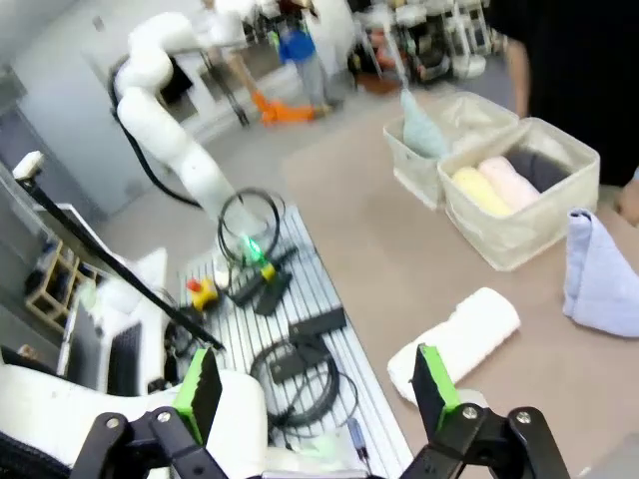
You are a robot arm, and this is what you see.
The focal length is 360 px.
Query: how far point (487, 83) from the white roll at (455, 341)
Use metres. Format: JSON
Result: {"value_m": 3.135}
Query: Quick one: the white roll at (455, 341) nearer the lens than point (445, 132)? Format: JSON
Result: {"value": true}
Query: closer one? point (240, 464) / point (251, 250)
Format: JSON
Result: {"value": "point (240, 464)"}
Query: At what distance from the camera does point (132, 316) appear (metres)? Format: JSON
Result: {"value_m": 1.100}
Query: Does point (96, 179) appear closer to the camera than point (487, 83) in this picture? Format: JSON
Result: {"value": false}
